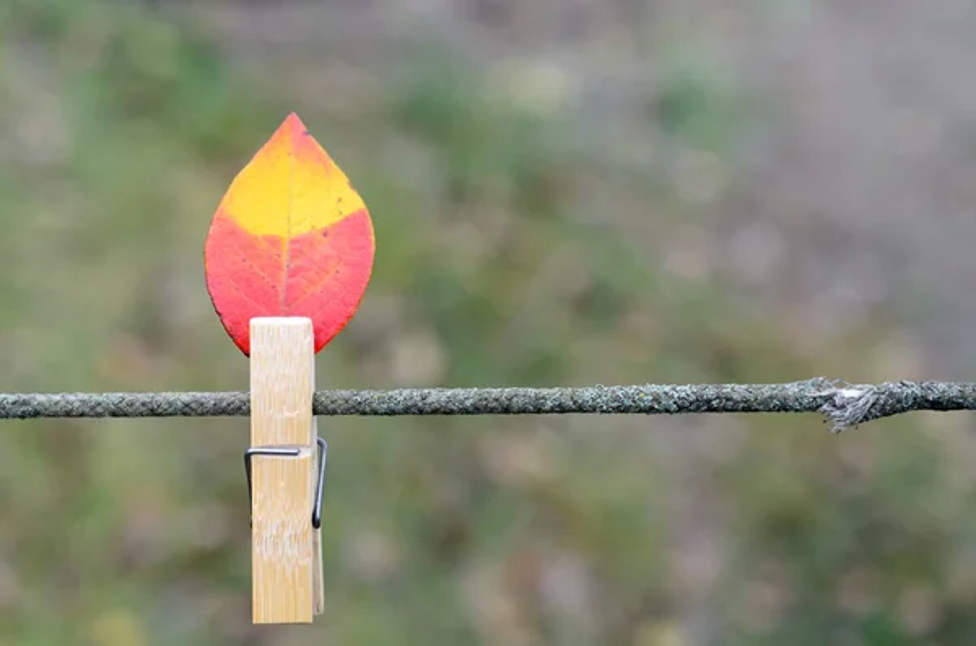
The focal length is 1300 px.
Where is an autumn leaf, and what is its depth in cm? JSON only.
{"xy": [288, 240], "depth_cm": 26.4}
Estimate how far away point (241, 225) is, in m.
0.263
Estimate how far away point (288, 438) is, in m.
0.245
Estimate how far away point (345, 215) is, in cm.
26.6
